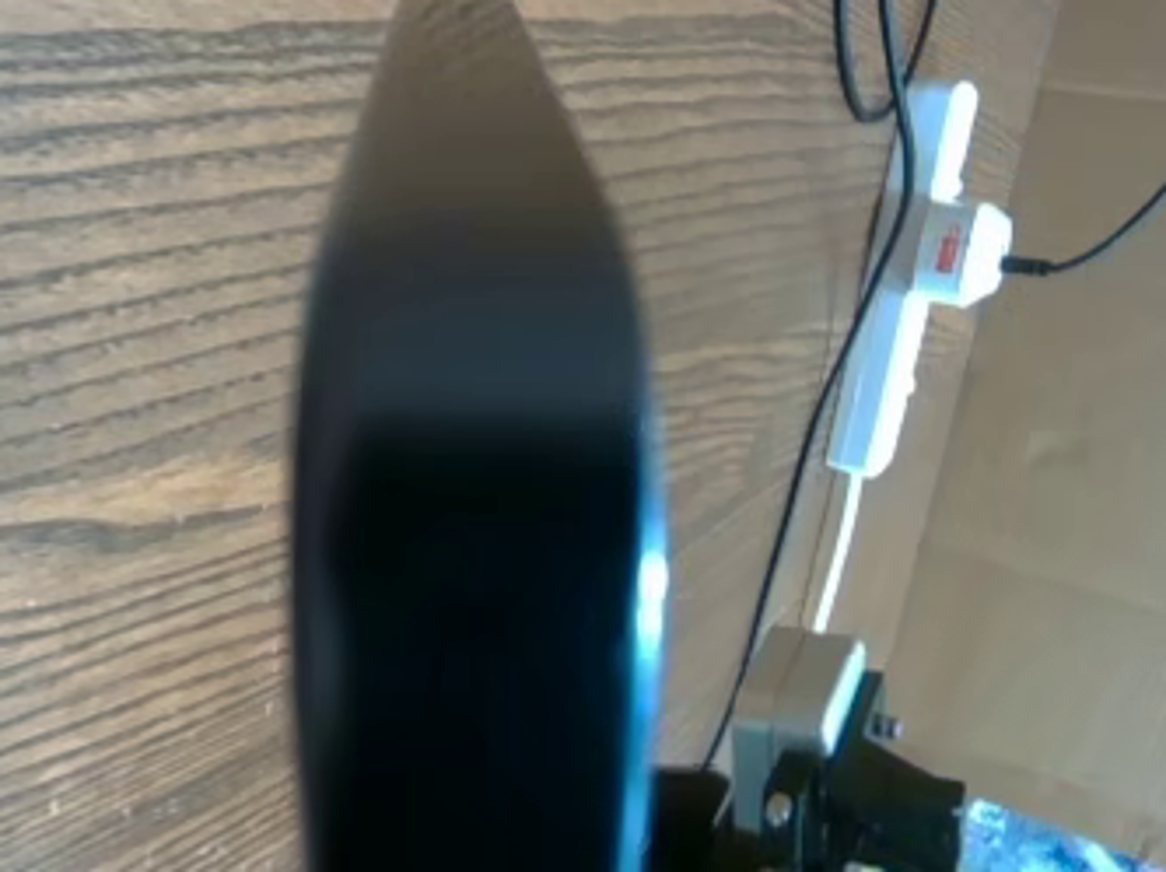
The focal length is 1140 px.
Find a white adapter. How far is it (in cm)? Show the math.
Pixel: (954, 239)
Endpoints: (884, 468), (976, 101)
Span in pixels = √((976 - 884)² + (468 - 101)²) = 378 px
Physical span ≈ 19.6 cm
Distance from the camera = focal length · physical span / span in pixels = 1140 · 19.6 / 378 = 59.1 cm
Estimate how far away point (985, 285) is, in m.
0.571
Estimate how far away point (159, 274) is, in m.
0.198
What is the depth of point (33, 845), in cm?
21.1
